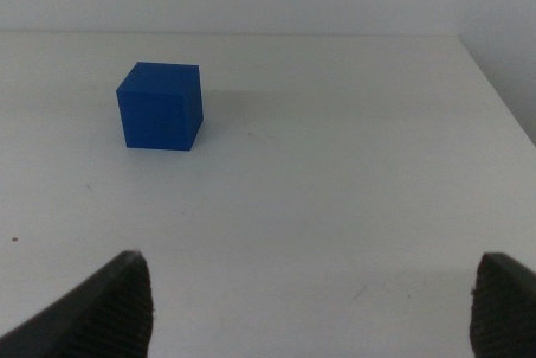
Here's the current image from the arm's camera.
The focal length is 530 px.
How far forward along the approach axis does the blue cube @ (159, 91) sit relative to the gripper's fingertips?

11.3 in

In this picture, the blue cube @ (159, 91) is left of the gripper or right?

left

